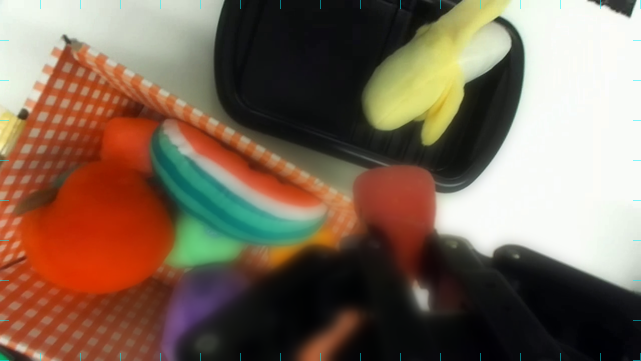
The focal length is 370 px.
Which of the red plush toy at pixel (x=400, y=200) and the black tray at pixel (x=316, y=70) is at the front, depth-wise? Of the black tray at pixel (x=316, y=70) and the red plush toy at pixel (x=400, y=200), the one nearer the lens is the red plush toy.
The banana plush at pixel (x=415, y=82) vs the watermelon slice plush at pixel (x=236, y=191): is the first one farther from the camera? Yes.
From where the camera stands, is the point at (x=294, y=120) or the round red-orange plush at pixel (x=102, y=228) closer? Of the point at (x=294, y=120) and the round red-orange plush at pixel (x=102, y=228), the camera is closer to the round red-orange plush at pixel (x=102, y=228).
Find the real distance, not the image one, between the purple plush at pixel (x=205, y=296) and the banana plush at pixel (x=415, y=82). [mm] The distance of the purple plush at pixel (x=205, y=296) from the banana plush at pixel (x=415, y=82) is about 213 millimeters.
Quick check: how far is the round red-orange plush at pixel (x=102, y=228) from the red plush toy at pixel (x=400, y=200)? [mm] Taking depth into account, the round red-orange plush at pixel (x=102, y=228) and the red plush toy at pixel (x=400, y=200) are 160 millimeters apart.
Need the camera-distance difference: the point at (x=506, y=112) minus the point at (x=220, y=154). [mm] The point at (x=506, y=112) is farther from the camera than the point at (x=220, y=154) by 85 millimeters.
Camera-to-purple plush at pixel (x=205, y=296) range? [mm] The z-distance from the camera to the purple plush at pixel (x=205, y=296) is 248 millimeters.
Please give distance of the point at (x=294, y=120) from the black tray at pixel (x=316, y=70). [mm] The point at (x=294, y=120) and the black tray at pixel (x=316, y=70) sit about 47 millimeters from each other.
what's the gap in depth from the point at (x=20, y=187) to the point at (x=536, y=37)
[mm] Along the optical axis, the point at (x=536, y=37) lies beyond the point at (x=20, y=187) by 115 millimeters.
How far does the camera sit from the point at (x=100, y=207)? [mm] Seen from the camera, the point at (x=100, y=207) lies at a depth of 200 millimeters.
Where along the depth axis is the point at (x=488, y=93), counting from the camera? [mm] In this image, the depth of the point at (x=488, y=93) is roughly 325 millimeters.
